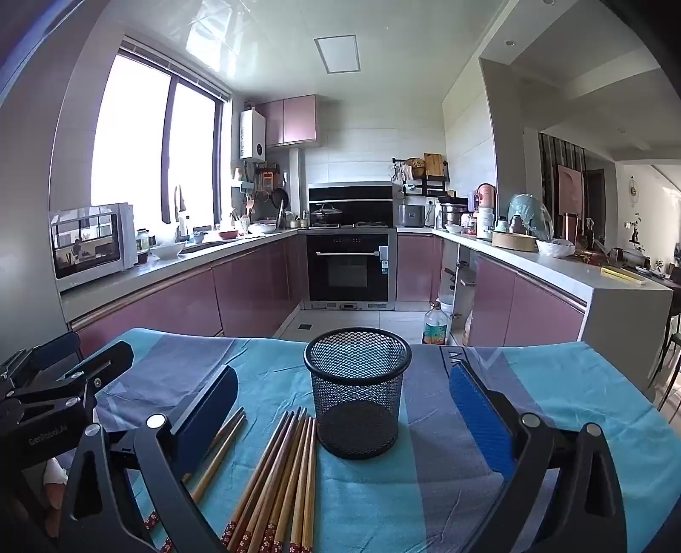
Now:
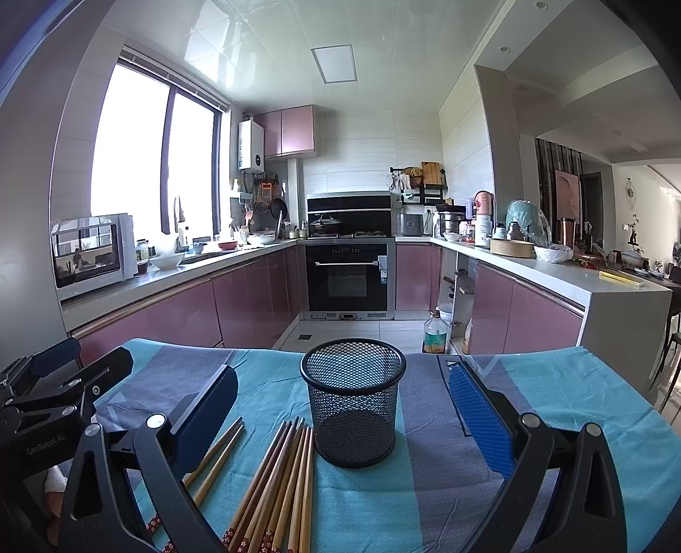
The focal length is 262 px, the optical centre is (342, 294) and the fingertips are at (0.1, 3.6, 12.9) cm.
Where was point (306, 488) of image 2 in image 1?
[309, 480]
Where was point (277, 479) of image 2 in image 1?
[279, 470]
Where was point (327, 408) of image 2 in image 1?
[332, 398]
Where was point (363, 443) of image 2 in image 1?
[366, 434]
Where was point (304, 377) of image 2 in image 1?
[308, 366]
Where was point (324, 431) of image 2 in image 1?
[327, 422]
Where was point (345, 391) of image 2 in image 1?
[349, 381]
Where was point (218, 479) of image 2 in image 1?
[219, 471]
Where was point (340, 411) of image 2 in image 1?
[343, 402]
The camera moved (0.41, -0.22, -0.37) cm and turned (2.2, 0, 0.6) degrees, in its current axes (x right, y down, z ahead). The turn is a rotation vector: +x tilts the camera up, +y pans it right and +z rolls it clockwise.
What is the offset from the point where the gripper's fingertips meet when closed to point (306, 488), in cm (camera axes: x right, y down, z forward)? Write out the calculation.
In image 1: (309, 480)
Lens distortion: too large to triangulate
Depth by eye ≈ 17.7 cm
Right of the camera ≈ -3.1 cm
Down from the camera ≈ 16.6 cm
Offset = (right, down, depth) - fingertips = (-3.1, 16.6, 17.7) - (0.1, 3.6, 12.9) = (-3.2, 13.0, 4.8) cm
Between the fingers? no
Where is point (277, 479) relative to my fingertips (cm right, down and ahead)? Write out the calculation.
In image 1: (279, 470)
Lens distortion: too large to triangulate
Depth by eye ≈ 18.4 cm
Right of the camera ≈ -5.8 cm
Down from the camera ≈ 16.4 cm
Offset = (right, down, depth) - fingertips = (-5.8, 16.4, 18.4) - (0.1, 3.6, 12.9) = (-5.9, 12.8, 5.5) cm
Between the fingers? no
